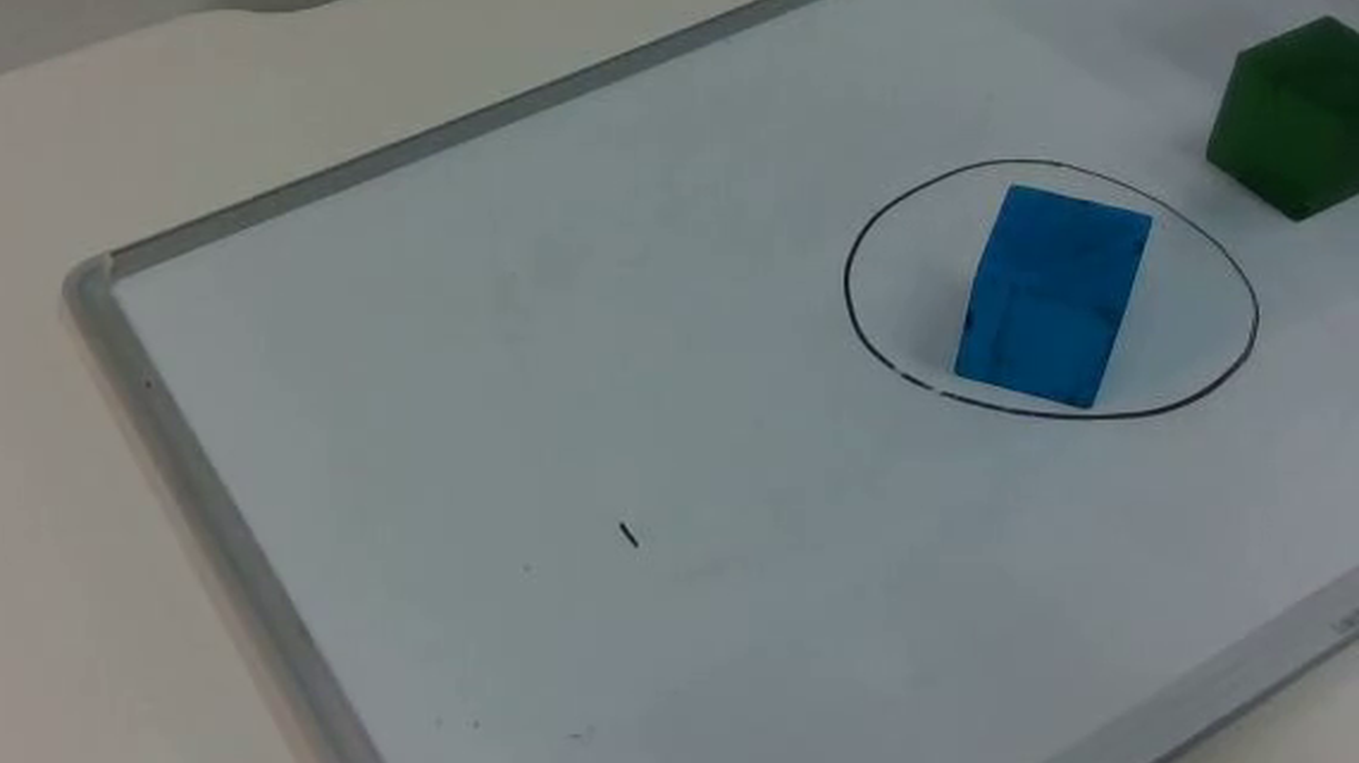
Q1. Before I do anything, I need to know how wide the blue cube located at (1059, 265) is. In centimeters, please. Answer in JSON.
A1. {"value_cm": 4.8}

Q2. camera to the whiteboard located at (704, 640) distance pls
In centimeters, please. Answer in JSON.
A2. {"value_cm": 45.6}

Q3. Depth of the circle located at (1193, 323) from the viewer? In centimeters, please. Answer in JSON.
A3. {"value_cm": 53.6}

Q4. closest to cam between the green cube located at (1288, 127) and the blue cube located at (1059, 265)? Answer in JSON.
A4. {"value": "blue cube"}

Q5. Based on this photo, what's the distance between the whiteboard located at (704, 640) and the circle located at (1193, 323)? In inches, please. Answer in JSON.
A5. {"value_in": 8.9}

